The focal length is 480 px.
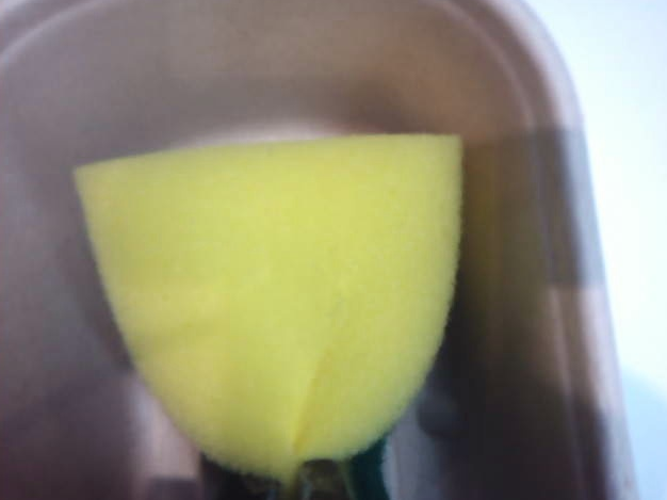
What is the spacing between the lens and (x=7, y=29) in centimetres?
12.9

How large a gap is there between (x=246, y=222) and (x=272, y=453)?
0.039 meters

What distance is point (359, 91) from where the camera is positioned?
0.110m

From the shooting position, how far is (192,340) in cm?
8.2

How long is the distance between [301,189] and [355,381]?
33mm

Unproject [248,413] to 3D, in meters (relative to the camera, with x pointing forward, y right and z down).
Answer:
(0.081, -0.014, 0.027)

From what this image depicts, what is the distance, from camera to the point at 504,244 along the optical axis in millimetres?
88

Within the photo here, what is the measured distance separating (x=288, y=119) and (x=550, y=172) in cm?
7.1

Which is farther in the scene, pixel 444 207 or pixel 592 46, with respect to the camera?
pixel 592 46

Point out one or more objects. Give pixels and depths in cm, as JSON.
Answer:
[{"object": "cleaning sponge", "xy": [279, 315], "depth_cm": 8.0}]

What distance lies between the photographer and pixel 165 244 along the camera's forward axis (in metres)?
0.082

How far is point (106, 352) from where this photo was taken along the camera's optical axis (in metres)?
0.126

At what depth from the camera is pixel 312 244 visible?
80mm

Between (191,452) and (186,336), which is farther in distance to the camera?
(191,452)

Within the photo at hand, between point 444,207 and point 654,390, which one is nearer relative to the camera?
point 444,207

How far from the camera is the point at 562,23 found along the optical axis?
0.410 ft

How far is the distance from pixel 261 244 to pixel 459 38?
50mm

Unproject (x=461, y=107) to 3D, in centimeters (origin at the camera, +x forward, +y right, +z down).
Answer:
(9.4, 2.5, -2.8)
